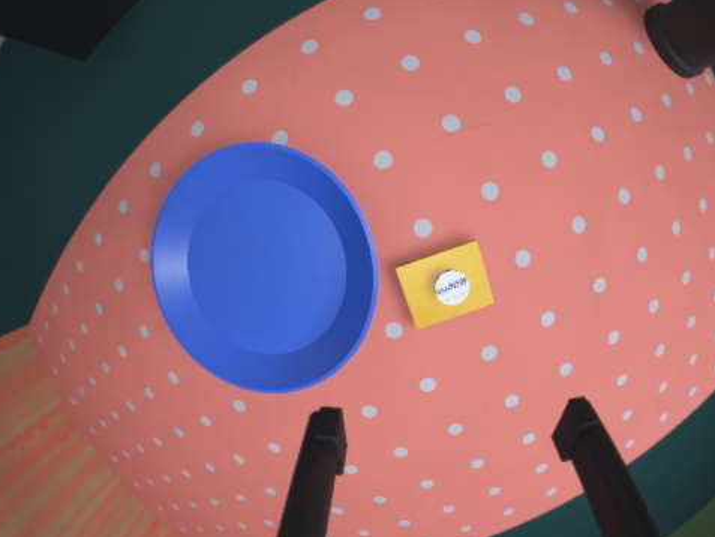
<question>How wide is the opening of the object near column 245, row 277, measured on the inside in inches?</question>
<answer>7 in.</answer>
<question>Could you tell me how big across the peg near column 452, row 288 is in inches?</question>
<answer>1 in.</answer>
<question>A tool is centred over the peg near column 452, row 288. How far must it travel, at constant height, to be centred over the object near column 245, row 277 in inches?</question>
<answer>6 in.</answer>
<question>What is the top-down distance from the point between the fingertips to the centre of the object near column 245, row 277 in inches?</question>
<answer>5 in.</answer>
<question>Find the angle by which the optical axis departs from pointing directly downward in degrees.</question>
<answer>13 degrees.</answer>
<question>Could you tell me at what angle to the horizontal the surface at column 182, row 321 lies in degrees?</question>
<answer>46 degrees.</answer>
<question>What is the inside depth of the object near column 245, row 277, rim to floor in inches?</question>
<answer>1 in.</answer>
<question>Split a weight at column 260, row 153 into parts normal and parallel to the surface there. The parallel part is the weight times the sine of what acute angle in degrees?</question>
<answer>46 degrees.</answer>
